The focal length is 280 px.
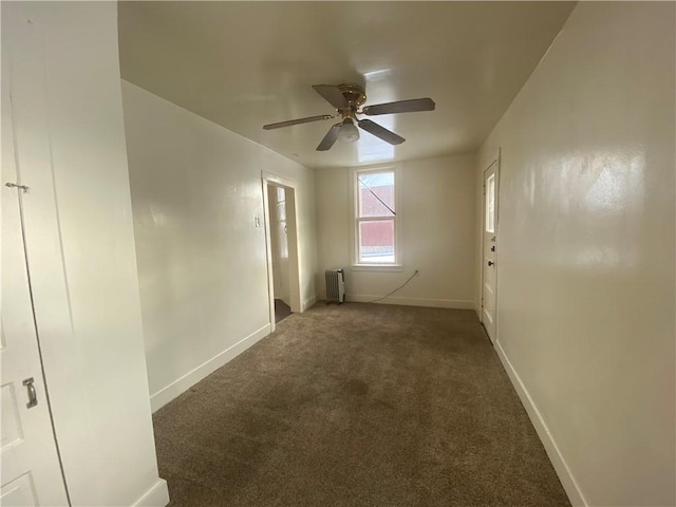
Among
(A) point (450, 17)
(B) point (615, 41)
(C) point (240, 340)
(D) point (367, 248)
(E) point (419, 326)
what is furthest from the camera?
(D) point (367, 248)

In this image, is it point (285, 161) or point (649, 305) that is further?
point (285, 161)

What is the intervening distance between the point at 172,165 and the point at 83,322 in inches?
61.9

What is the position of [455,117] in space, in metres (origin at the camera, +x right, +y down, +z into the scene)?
(1.13, -1.31, 2.70)

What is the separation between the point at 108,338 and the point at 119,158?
764 millimetres

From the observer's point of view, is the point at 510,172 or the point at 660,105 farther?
the point at 510,172

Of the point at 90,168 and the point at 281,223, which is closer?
the point at 90,168

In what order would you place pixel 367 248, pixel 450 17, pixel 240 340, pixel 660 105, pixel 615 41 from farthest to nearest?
pixel 367 248 > pixel 240 340 > pixel 450 17 > pixel 615 41 > pixel 660 105

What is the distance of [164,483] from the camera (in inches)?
54.7

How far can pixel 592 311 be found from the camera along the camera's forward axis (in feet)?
3.97

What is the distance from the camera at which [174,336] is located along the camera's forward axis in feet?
7.53

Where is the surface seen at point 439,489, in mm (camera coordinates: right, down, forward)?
(518, 1200, 1422)

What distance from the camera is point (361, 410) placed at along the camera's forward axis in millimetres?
2053

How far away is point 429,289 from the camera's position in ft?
14.9

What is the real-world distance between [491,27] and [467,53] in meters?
0.22

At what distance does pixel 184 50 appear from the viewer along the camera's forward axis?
5.19 ft

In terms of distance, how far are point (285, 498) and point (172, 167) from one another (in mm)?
2361

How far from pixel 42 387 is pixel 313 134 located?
2787 mm

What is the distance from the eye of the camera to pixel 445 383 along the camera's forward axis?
7.70 ft

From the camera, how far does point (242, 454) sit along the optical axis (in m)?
1.68

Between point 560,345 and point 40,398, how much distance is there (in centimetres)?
229

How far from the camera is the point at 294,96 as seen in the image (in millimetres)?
2160

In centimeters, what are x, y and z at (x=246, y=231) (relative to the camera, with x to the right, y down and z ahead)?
(-103, -24, 316)
